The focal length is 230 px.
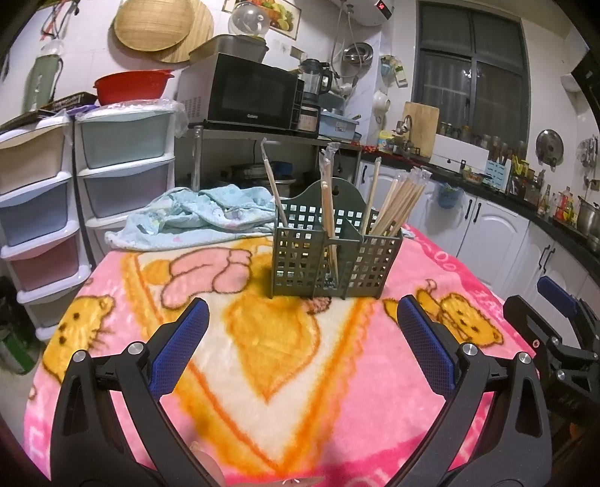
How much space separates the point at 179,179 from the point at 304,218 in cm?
87.1

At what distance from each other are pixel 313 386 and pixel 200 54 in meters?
1.053

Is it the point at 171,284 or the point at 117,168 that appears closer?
the point at 171,284

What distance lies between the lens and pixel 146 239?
1.230 feet

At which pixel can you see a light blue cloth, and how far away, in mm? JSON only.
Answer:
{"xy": [195, 214], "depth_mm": 452}

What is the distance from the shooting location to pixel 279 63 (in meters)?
1.108

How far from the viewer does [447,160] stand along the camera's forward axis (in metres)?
1.550

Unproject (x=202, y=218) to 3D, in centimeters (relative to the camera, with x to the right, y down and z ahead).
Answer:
(-20.6, -4.2, 46.0)

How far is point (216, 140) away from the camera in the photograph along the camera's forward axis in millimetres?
1050

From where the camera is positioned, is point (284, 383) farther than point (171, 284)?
No

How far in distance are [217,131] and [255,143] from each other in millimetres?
617

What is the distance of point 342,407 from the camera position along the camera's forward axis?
175mm

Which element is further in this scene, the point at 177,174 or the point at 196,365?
the point at 177,174

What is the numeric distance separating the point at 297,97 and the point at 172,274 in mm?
895

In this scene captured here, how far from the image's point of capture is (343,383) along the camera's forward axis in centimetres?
20.2

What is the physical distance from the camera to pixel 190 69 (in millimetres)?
661

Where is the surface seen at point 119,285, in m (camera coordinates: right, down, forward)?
(-0.272, 0.071, 0.265)

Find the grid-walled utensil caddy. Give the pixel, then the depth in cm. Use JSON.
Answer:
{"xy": [334, 255], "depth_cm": 30.3}

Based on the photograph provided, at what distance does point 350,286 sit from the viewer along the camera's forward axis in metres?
0.329

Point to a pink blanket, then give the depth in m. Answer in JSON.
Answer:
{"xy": [338, 375], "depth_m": 0.211}
